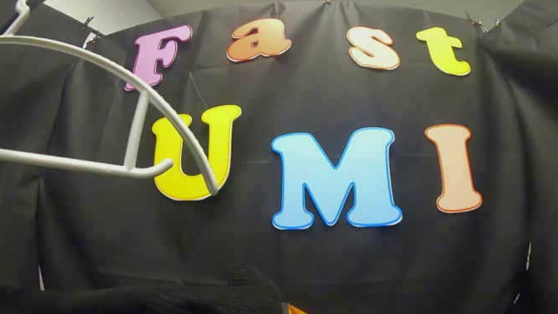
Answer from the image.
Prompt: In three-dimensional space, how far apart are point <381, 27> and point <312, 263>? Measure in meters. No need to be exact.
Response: roughly 0.97 meters

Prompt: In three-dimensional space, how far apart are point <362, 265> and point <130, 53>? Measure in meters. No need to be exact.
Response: roughly 1.25 meters

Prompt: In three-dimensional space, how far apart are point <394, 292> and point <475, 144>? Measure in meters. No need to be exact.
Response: roughly 0.56 meters

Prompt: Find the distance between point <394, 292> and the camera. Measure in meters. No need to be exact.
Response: Around 0.59 meters.

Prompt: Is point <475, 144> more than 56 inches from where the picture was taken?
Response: no

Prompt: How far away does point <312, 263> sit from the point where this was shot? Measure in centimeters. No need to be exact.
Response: Close to 64 centimeters.

